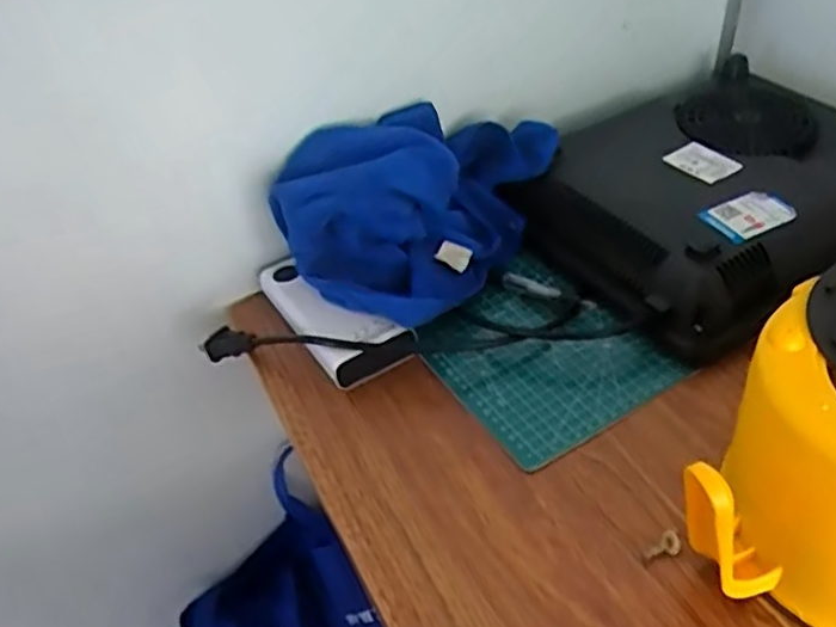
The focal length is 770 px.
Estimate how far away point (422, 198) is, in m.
0.565
